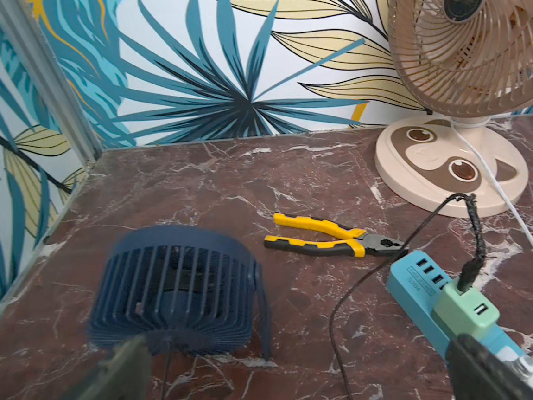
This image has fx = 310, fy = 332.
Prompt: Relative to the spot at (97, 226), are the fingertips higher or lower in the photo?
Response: In the photo, the fingertips appear lower than the spot at (97, 226).

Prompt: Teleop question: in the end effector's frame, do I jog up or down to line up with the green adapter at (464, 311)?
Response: In the end effector's frame, pointing straight at the green adapter at (464, 311) requires the gripper to move down.

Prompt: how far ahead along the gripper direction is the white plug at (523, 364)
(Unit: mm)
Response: Around 103 millimeters to go.

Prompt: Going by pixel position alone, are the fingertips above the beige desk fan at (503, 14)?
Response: No.

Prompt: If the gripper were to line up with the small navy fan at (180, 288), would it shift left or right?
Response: Left.

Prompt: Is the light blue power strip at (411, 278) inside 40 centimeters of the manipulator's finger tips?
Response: Yes.

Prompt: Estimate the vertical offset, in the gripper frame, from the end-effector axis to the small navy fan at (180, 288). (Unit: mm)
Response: The up/down move of the end effector in its own frame that lines it up with the small navy fan at (180, 288) is 87 millimeters down.

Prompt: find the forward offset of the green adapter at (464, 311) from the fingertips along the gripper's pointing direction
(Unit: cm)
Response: Something like 11.8 centimeters.

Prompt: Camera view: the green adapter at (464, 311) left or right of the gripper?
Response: Easy: right.

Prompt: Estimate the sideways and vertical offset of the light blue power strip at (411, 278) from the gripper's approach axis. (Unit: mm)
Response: The gripper should go 122 millimeters right and 155 millimeters down.

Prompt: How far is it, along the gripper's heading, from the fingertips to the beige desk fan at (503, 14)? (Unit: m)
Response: 0.278 meters more.

